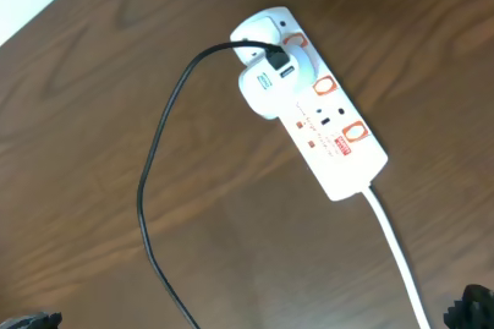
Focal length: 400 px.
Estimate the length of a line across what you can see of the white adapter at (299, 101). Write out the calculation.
Real span ~ 20.4 cm
Edges: (245, 22), (361, 191)
Span in the image = sqrt((361 - 245)**2 + (191 - 22)**2) = 205 px
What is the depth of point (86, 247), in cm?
48.1
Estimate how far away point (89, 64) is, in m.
0.498
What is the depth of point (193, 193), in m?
0.441
